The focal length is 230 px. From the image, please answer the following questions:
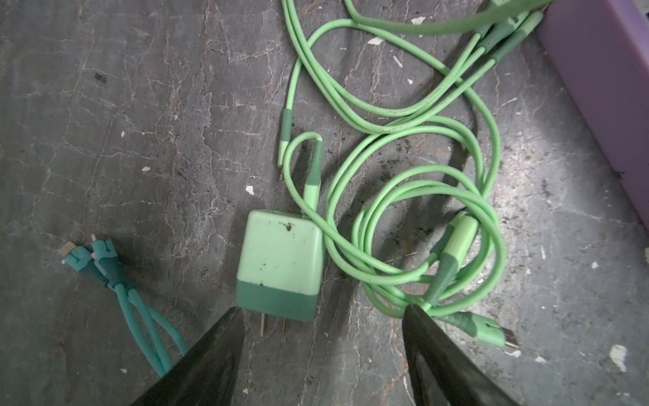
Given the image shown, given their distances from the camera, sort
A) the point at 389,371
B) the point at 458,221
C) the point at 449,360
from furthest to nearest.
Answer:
the point at 389,371, the point at 458,221, the point at 449,360

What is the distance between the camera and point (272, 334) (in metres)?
0.14

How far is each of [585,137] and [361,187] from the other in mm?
123

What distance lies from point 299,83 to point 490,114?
107mm

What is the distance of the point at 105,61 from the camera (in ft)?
0.48

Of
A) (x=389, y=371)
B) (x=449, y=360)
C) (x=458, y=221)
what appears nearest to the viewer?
(x=449, y=360)

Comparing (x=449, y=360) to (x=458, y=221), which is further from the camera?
(x=458, y=221)

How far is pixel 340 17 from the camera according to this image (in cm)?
13.6

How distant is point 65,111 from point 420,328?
237 mm

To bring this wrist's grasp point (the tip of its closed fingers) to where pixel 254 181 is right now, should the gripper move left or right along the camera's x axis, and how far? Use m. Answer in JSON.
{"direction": "left", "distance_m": 0.042}

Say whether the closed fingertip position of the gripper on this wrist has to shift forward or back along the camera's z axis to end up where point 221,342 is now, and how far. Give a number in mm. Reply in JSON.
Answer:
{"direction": "back", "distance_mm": 18}

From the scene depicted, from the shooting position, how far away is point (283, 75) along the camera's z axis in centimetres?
13.7

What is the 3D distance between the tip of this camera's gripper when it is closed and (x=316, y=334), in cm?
4.7

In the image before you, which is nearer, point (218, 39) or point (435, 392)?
point (435, 392)

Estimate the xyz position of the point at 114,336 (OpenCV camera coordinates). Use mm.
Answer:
(-133, 85, 143)

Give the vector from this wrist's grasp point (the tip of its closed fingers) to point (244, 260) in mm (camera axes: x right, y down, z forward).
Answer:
(-39, -19, 19)

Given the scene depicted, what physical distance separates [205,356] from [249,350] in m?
0.08

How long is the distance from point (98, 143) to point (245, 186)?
10.2cm

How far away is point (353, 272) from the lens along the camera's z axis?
104 millimetres

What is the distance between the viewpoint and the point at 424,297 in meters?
0.10

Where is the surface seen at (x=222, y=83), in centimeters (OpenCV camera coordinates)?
(-6.3, -6.3, 14.1)

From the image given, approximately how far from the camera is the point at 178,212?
0.14m

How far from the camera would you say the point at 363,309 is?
0.13 meters

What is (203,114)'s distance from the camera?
141 mm

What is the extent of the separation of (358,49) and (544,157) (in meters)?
0.12

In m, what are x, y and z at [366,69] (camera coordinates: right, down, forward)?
(0.025, -0.067, 0.134)

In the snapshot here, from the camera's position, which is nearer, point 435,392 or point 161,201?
point 435,392
